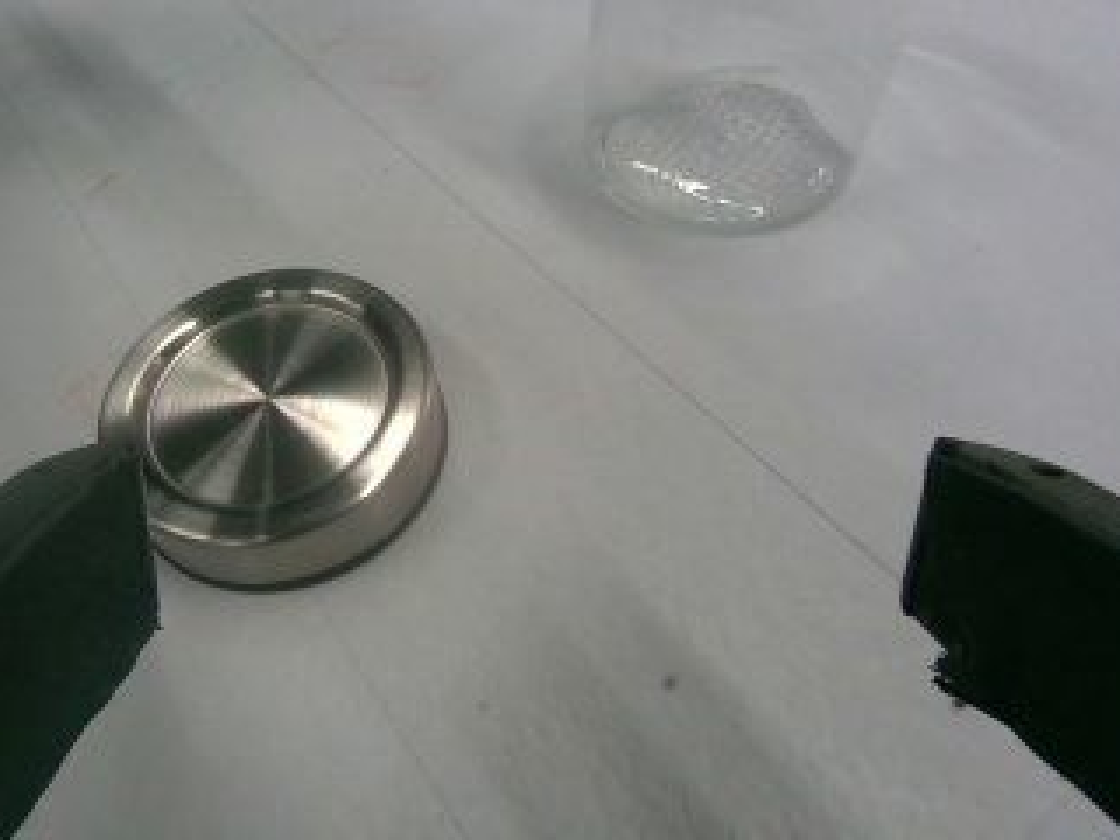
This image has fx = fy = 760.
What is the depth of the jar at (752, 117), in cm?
22.2
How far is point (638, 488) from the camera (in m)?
0.16
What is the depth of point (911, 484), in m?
0.15
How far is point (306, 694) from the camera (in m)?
0.14
